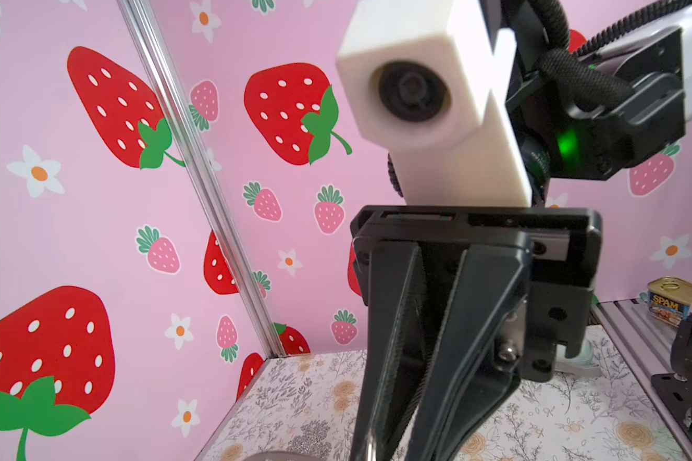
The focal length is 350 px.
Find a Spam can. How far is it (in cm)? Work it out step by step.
Pixel: (671, 291)
Edge pixels: (659, 318), (678, 278)
Span in pixels = √((678 - 659)² + (318 - 278)²) = 44 px
True span ≈ 7.3 cm
Distance = focal length · true span / span in pixels = 350 · 7.3 / 44 = 58.1 cm
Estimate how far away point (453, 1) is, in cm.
7.7
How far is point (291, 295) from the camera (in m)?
0.844
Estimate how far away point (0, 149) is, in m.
0.446
